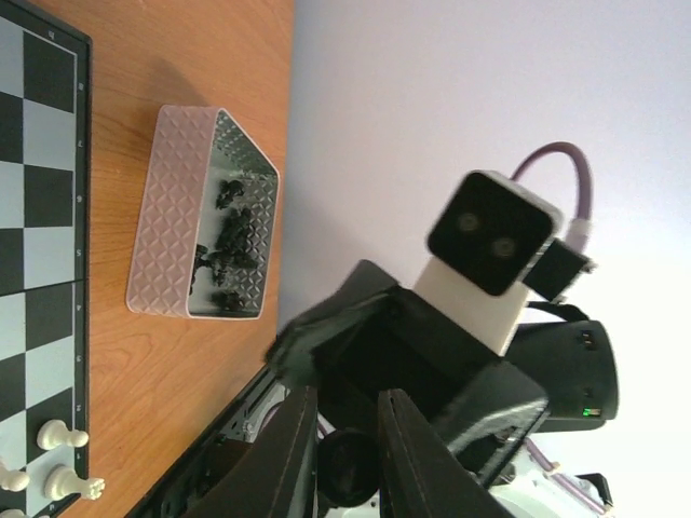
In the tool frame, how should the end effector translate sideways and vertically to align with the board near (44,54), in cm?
Left by 15 cm, then up by 8 cm.
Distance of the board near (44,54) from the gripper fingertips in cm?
About 24 cm.
